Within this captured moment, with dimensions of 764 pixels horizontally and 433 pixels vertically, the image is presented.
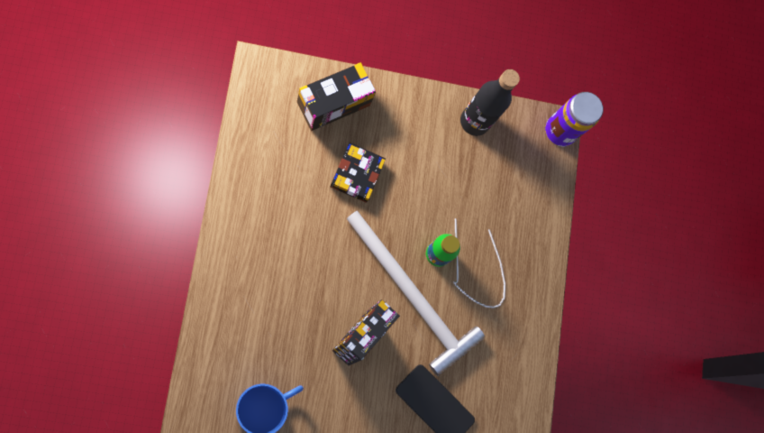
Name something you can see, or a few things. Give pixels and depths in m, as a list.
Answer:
- box [335, 96]: 1.626 m
- hammer [418, 300]: 1.624 m

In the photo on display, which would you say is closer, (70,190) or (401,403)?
(401,403)

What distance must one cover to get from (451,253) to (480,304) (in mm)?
142

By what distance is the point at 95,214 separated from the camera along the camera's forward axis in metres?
2.480

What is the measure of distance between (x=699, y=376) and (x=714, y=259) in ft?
1.166

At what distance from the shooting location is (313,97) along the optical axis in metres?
1.619

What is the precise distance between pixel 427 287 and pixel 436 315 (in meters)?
0.059

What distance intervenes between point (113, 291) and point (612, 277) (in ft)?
4.637

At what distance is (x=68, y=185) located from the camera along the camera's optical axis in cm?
248.5

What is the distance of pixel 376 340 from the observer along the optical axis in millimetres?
1447

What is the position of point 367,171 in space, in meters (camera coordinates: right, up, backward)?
(-0.027, 0.081, -1.656)

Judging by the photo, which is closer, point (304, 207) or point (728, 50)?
point (304, 207)

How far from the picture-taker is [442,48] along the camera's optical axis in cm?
274.3

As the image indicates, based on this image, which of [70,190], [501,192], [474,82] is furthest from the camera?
[474,82]

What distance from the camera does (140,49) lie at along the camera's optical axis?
2596 mm

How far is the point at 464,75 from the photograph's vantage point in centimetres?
273.5

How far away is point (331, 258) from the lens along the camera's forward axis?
64.62 inches

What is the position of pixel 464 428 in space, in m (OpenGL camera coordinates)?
(0.145, -0.374, -1.606)
